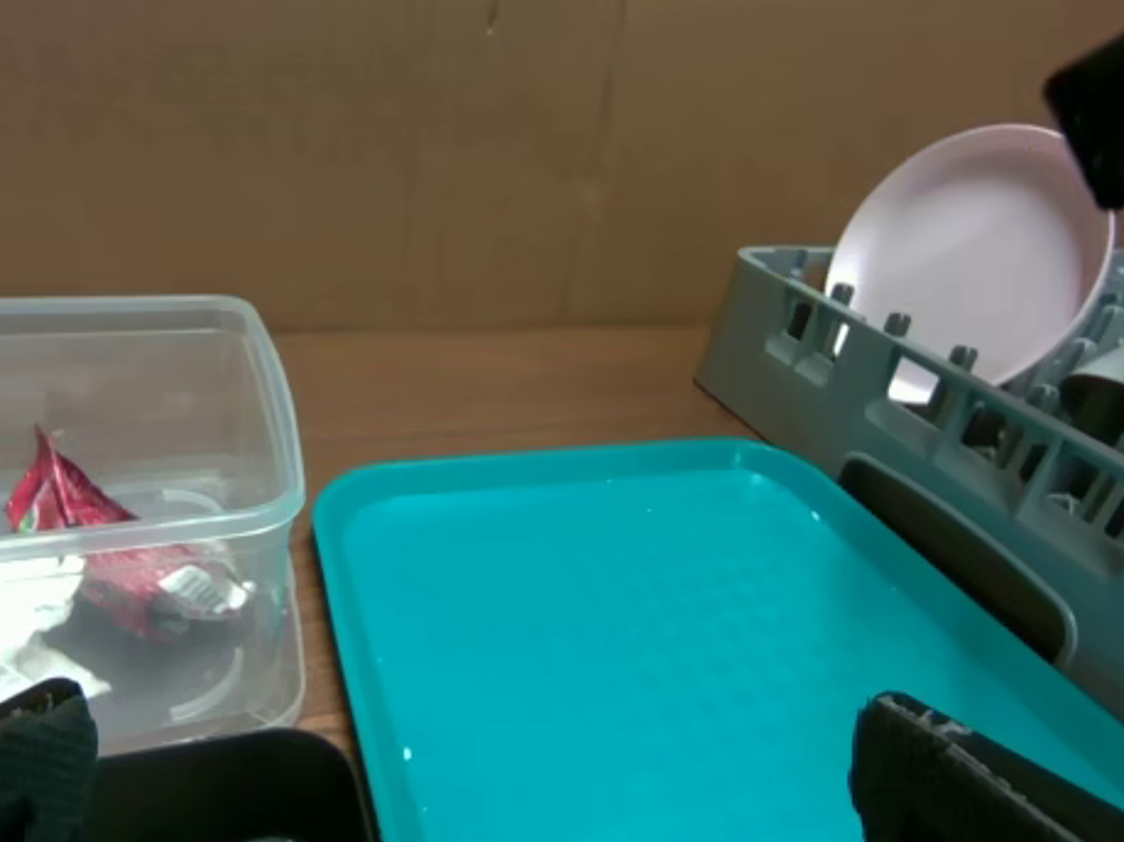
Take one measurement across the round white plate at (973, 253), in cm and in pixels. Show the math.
True size ≈ 16.1 cm
Edge pixels: (881, 186), (1095, 293)
Apparent size = √((1095 − 881)² + (293 − 186)²) = 239 px
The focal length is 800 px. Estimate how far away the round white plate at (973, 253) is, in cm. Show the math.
Distance from the camera = focal length × true size / apparent size = 800 × 16.1 / 239 = 53.9 cm
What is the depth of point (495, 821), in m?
0.271
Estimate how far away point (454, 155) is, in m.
0.579
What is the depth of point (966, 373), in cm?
40.9
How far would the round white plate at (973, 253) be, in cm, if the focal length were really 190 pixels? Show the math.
Distance from the camera = focal length × true size / apparent size = 190 × 16.1 / 239 = 12.8 cm
